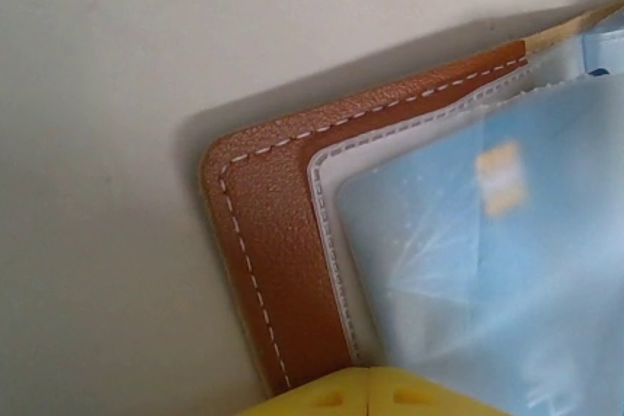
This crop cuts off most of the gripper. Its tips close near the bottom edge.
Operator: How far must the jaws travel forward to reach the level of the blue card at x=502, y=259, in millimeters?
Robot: 12 mm
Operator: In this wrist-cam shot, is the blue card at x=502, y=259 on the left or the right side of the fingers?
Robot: right
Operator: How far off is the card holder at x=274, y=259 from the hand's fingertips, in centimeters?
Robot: 3.1 cm
